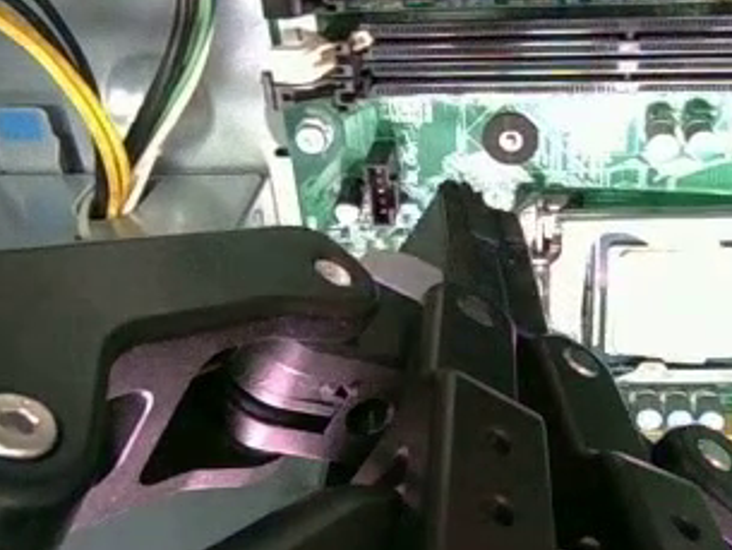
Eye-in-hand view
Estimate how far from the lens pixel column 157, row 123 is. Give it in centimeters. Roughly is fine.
Approximately 21 cm.
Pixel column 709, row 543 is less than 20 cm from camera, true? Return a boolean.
True
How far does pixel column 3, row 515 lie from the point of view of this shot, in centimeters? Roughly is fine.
It's 7 cm away.
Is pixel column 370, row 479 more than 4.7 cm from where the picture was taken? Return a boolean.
True
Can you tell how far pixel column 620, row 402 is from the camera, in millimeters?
Somewhere near 123 mm.
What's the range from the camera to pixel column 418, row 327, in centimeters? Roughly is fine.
It's about 12 cm away.
